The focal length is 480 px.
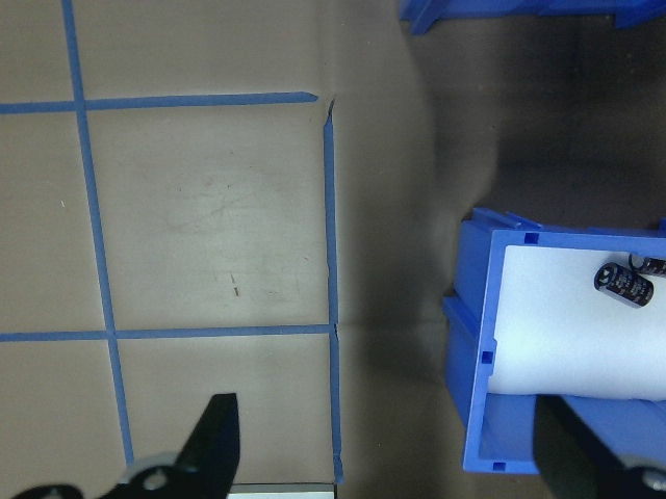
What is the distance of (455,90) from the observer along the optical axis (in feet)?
1.508

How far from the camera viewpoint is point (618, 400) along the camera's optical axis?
1.616 feet

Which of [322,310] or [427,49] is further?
[322,310]

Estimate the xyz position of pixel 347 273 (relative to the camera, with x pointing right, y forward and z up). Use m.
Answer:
(0.010, 0.500, -0.025)

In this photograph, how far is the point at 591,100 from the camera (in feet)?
1.508

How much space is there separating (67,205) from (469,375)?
42.6 centimetres

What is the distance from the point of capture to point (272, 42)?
452mm

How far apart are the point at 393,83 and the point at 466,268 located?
0.189m

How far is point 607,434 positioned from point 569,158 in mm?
260

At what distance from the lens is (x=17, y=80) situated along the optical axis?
462 millimetres

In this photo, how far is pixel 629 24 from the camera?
43.4cm

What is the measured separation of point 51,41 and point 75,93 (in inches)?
1.99

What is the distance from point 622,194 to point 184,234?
0.443 metres

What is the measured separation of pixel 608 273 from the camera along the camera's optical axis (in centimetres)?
45.2

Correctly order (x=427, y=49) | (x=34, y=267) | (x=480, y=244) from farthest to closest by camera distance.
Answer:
(x=34, y=267)
(x=427, y=49)
(x=480, y=244)

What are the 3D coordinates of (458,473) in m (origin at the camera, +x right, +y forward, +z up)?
(0.138, 0.549, -0.256)

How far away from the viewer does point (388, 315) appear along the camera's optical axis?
510mm

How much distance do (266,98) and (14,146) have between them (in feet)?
0.842

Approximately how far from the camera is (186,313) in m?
0.512

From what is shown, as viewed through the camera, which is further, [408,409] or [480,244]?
[408,409]

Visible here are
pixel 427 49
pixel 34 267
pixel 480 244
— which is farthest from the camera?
pixel 34 267

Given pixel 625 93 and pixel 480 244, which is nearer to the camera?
pixel 480 244

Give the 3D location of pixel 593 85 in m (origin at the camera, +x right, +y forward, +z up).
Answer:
(0.244, 0.457, 0.156)
